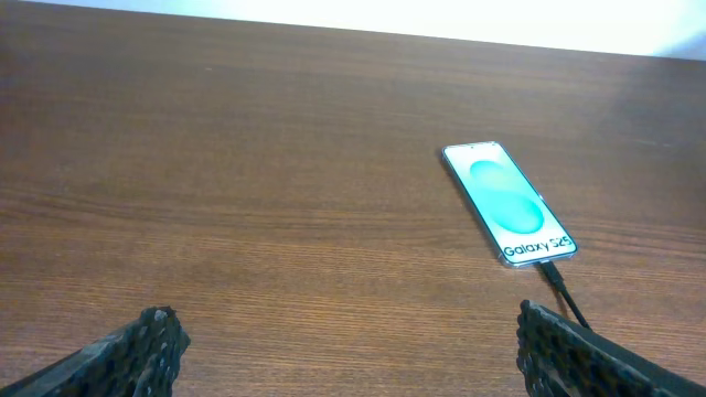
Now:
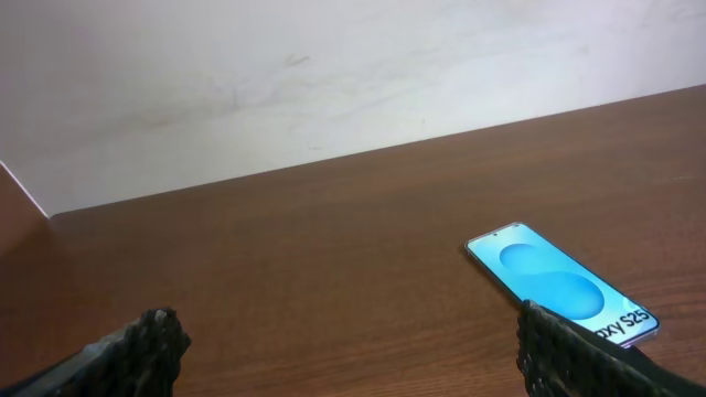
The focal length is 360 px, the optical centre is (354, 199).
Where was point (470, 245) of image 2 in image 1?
[447, 151]
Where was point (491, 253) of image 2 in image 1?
[463, 162]
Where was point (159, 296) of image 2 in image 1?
[130, 122]
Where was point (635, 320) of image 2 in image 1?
[560, 243]
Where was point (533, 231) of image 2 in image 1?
[506, 153]
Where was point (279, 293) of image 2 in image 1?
[257, 149]
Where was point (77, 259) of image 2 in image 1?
[31, 59]
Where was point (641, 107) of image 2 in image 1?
[641, 66]
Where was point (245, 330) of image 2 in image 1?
[220, 174]
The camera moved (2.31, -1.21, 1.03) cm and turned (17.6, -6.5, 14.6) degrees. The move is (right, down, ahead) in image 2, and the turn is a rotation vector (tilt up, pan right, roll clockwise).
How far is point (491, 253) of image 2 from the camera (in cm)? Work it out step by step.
Same point in image 1: (463, 162)
Lens distortion: small
Corrected for the turn = (463, 162) rotated by (-17.6, 6.5, -14.6) degrees = (510, 240)
Disparity in x = 510 − 491 = 19 px
Pixels from centre = 510 − 354 = 156 px
Depth = (focal length × move right − pixels from centre × move ahead) / disparity = (360 × 2.31 − 156 × 1.03) / 19 = (831.6 − 160.68) / 19 = 670.92 / 19 = 35.3 cm
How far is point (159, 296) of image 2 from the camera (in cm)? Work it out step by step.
Same point in image 1: (130, 122)
Lens distortion: small
Corrected for the turn = (130, 122) rotated by (-17.6, 6.5, -14.6) degrees = (184, 285)
Disparity in x = 184 − 159 = 25 px
Pixels from centre = 184 − 354 = -170 px
Depth = (focal length × move right − pixels from centre × move ahead) / disparity = (360 × 2.31 − (-170) × 1.03) / 25 = (831.6 − (-175.1)) / 25 = 1006.7 / 25 = 40.3 cm
